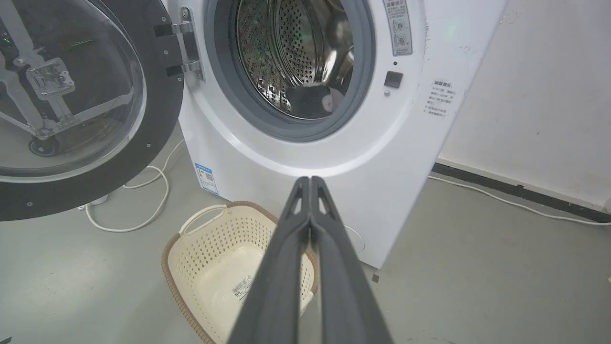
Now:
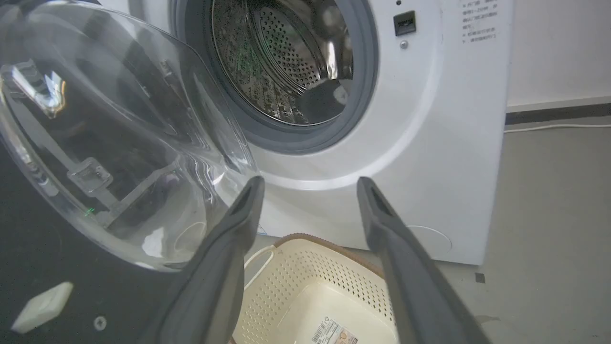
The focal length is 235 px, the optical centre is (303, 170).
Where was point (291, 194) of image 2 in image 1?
[256, 167]
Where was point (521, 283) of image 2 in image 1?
[402, 290]
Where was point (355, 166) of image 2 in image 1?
[316, 165]
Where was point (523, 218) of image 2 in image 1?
[422, 246]
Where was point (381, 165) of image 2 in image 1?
[336, 171]
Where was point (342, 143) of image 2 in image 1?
[315, 143]
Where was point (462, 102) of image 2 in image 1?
[408, 149]
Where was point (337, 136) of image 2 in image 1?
[313, 136]
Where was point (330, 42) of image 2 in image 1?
[335, 50]
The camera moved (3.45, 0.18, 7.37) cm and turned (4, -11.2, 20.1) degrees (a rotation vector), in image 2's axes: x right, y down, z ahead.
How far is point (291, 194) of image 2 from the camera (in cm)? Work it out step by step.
Same point in image 1: (256, 167)
Lens distortion: small
Without the rotation = (256, 167) rotated by (-4, 11.2, -20.1) degrees = (306, 191)
Parallax in x = 306 - 291 = 15 px
Pixels from centre = 306 - 303 = 3 px
Depth = (focal length * move right - pixels from centre * move ahead) / parallax = (235 * 3.45 - 3 * 7.37) / 15 = (810.75 - 22.11) / 15 = 788.64 / 15 = 52.6 cm
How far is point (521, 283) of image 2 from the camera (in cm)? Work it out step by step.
Same point in image 1: (402, 290)
Lens distortion: too large to triangulate
Depth by eye ≈ 42.5 cm
